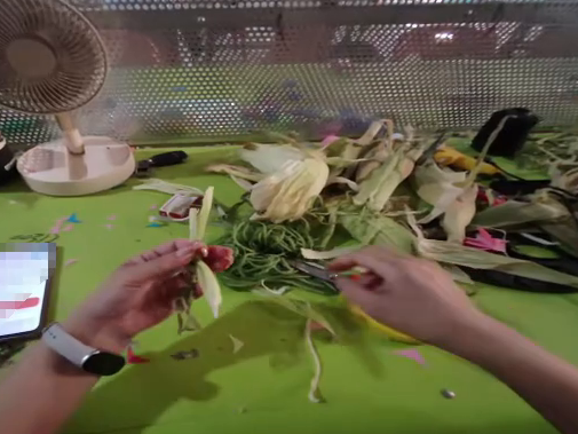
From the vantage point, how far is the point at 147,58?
4.101ft

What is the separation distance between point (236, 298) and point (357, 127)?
1.892ft

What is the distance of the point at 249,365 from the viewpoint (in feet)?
1.09

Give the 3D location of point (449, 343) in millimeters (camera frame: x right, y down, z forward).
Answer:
(108, 118, 273)

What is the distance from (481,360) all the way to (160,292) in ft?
0.81

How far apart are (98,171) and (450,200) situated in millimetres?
532

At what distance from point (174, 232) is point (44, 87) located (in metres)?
0.32

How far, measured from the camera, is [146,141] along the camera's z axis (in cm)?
68.4

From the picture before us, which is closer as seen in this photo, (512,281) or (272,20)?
(512,281)

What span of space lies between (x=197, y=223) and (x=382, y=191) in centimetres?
33.5

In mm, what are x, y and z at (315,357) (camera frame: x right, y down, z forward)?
(23, 179, 350)

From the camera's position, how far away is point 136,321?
27.2cm

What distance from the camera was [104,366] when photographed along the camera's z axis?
263 mm

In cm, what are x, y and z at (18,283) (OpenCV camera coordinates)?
(-31.9, 10.4, 36.8)

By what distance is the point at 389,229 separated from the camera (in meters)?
0.50

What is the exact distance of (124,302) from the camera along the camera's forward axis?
261 mm

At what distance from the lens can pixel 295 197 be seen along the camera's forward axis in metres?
0.48

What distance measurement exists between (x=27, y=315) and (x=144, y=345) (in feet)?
0.46

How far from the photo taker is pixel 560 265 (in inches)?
20.26
